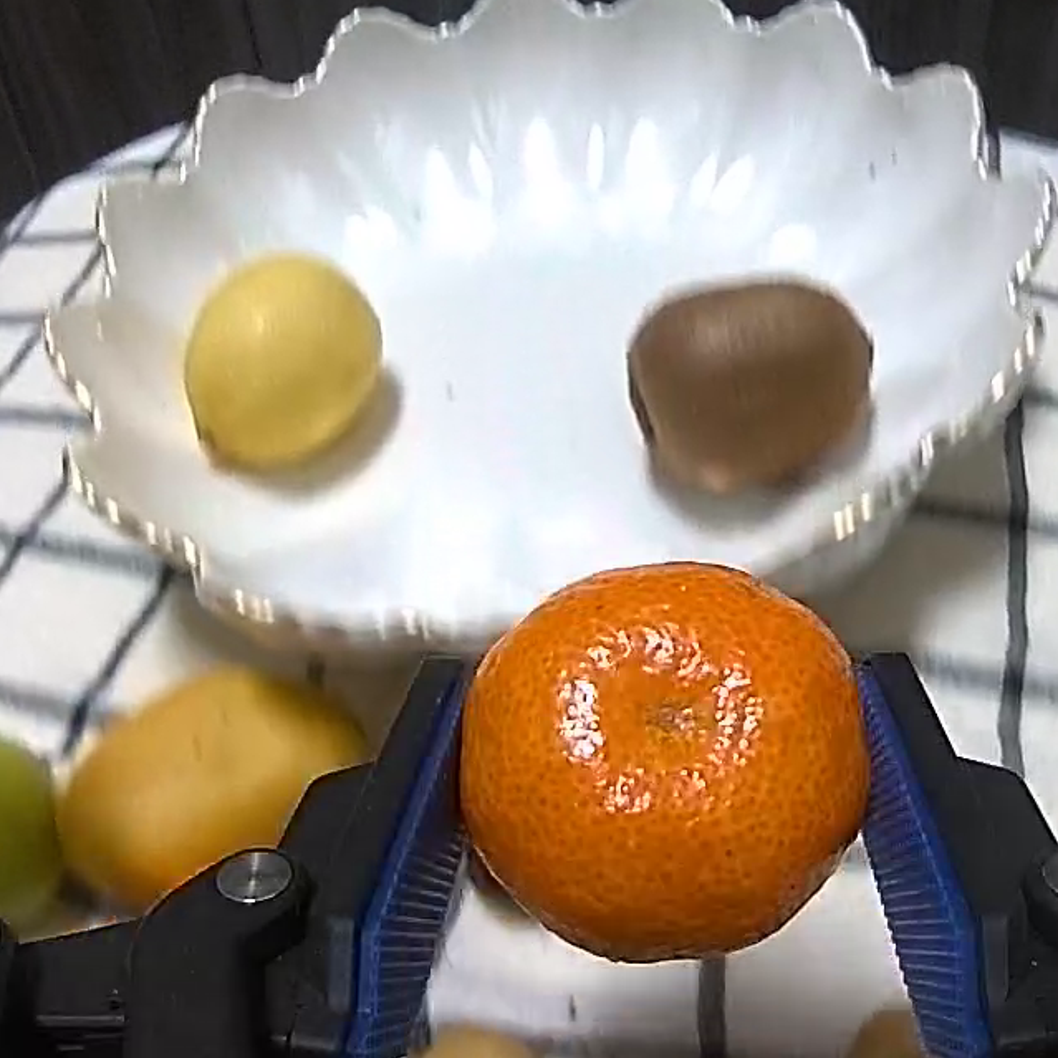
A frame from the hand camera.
[INFO] measured distance the kiwi at (x=742, y=375) to the white bowl at (x=522, y=173): 7 inches
[INFO] further back: the lemon at (x=282, y=353) or the white bowl at (x=522, y=173): The white bowl
[INFO] the kiwi at (x=742, y=375) camera distance: 10 inches
